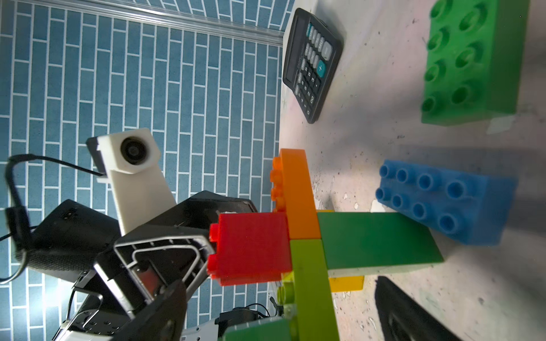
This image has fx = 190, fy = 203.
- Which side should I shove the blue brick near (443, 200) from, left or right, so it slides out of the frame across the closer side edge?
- Left.
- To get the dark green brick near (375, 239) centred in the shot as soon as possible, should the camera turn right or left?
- Right.
